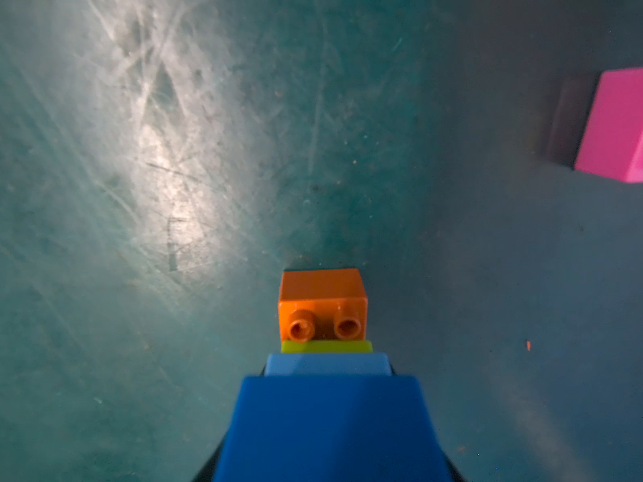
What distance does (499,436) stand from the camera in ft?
0.543

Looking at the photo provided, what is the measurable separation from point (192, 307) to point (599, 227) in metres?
0.174

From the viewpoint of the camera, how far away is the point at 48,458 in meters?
0.142

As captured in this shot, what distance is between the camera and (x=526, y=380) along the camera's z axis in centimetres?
14.8

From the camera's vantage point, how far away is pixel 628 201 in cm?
11.1

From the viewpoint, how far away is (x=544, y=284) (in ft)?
0.406

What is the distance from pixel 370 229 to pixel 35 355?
0.152m

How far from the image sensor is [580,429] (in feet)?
0.558

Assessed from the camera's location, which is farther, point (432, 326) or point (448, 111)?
point (432, 326)

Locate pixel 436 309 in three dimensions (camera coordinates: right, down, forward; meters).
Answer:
(0.052, 0.029, 0.124)

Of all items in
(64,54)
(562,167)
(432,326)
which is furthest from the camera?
(432,326)

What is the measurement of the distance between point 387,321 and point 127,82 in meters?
0.127

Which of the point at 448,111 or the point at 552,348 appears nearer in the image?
the point at 448,111

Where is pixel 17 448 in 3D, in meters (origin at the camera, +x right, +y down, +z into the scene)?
(-0.154, 0.098, 0.138)

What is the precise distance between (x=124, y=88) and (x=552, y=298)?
7.36 inches

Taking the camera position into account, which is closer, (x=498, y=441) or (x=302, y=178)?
(x=302, y=178)

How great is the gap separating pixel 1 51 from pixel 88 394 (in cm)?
13.0

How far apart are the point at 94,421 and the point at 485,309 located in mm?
196

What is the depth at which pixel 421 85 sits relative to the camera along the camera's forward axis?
0.088 metres

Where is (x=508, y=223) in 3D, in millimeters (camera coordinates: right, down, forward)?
(76, -7, 110)

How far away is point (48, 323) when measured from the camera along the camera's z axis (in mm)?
111

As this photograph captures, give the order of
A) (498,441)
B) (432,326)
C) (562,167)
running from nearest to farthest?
(562,167) < (432,326) < (498,441)

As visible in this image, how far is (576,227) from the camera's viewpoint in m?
0.114
